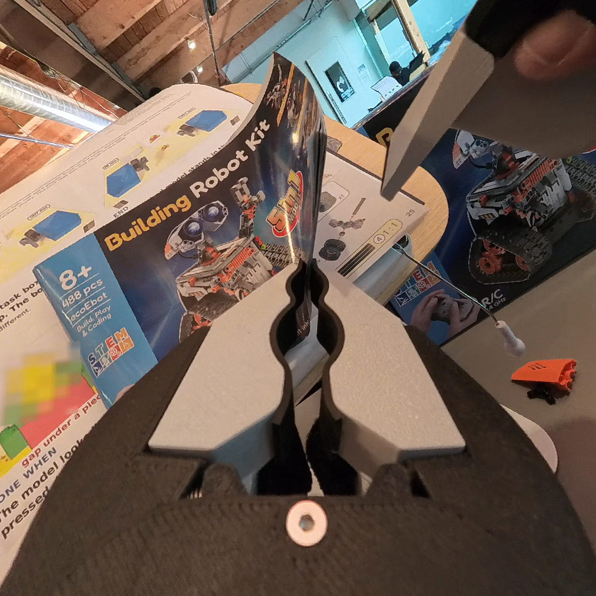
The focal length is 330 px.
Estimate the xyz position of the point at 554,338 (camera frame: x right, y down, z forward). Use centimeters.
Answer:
(21.9, 3.4, 26.8)

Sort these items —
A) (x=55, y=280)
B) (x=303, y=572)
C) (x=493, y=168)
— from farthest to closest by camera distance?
(x=493, y=168), (x=55, y=280), (x=303, y=572)

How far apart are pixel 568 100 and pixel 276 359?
0.395 feet

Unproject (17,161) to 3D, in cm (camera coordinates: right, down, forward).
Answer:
(-393.8, -193.1, 475.3)

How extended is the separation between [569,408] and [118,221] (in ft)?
1.056

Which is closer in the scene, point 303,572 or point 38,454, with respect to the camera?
point 303,572

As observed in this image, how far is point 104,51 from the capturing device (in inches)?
164.26

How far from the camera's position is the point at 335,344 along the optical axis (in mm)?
99

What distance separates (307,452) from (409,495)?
11.21 inches

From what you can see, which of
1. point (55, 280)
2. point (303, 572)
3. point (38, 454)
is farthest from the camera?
point (55, 280)

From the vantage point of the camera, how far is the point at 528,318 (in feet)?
0.976

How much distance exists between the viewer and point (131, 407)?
73mm

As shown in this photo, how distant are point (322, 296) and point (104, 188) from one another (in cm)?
20.8

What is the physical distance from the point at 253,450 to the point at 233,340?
0.102 ft

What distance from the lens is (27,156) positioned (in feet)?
15.625

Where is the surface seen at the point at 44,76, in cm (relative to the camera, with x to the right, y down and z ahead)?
(-239.5, -209.8, 318.9)

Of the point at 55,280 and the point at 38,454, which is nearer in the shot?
the point at 38,454

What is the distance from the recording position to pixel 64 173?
25.7 centimetres

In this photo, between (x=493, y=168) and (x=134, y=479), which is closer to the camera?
(x=134, y=479)

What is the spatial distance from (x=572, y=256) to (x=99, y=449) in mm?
401

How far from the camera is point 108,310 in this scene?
0.569ft

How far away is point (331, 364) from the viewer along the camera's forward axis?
0.269ft

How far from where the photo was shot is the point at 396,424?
0.220 ft
